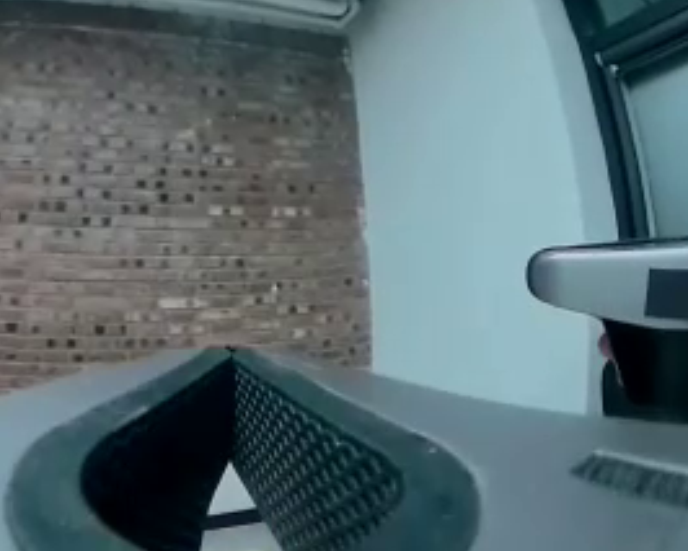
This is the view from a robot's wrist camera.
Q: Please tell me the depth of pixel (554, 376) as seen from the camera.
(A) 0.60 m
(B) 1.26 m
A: (B)
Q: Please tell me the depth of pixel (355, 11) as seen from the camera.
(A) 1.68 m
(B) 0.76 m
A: (A)
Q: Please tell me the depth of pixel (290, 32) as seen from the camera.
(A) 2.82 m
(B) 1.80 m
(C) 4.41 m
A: (B)
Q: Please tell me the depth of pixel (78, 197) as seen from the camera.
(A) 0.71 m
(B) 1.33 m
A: (B)
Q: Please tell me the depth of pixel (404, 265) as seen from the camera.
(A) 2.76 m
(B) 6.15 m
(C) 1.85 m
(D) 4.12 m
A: (C)
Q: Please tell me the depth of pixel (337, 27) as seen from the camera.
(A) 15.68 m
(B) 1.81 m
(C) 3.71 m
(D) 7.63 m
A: (B)
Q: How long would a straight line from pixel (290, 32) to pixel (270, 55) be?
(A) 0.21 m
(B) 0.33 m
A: (A)
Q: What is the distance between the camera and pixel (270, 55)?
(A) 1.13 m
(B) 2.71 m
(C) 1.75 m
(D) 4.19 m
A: (C)
